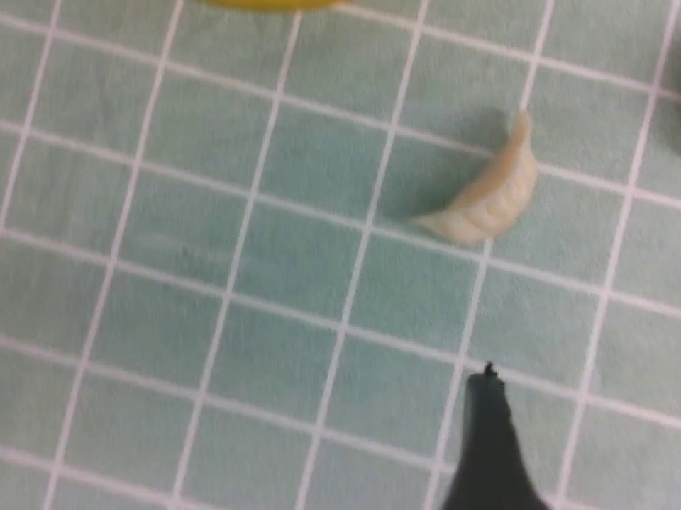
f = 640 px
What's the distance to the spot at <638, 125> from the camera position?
It's 26.1 cm away.
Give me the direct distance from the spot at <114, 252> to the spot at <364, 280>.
It's about 10.6 cm.
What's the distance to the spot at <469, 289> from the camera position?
Roughly 26.1 cm.
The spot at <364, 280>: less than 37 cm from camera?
yes
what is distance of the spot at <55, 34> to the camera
I'd estimate 28.2 cm.
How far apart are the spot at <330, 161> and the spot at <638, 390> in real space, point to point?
That's roughly 15.4 cm.
